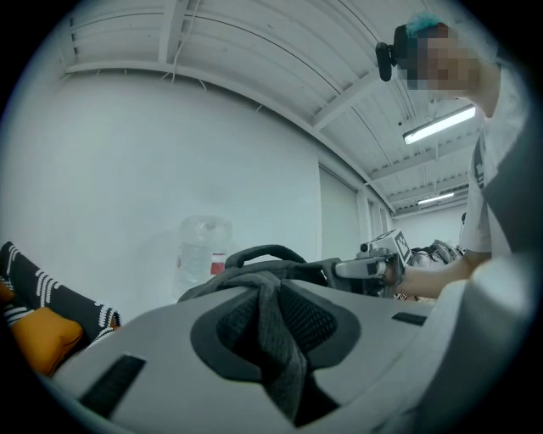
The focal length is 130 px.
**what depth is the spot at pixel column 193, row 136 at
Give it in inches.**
33.3 in

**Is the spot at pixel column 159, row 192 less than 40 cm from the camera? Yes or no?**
no

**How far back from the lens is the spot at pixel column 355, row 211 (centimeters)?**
248.2 cm

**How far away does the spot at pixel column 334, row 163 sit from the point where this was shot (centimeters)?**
196.9 cm

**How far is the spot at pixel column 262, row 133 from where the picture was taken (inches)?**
48.4 in

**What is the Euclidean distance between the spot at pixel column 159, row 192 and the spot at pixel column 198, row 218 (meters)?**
0.440 m

